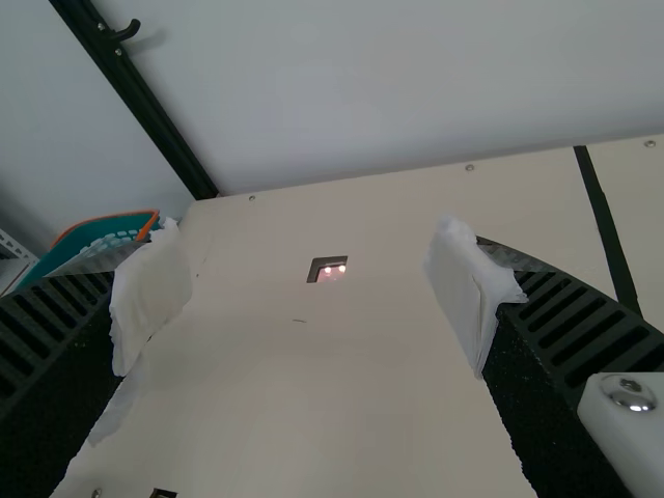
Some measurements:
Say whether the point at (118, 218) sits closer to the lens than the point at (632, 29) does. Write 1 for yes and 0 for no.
0
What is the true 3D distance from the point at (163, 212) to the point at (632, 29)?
about 987 millimeters
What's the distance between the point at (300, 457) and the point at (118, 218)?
about 712 millimeters
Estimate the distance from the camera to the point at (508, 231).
about 575 millimeters
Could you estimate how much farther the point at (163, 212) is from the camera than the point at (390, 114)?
about 302 millimeters
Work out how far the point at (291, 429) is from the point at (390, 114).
about 535 millimeters
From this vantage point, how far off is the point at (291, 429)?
about 494 millimeters
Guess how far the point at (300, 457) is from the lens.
about 468 millimeters
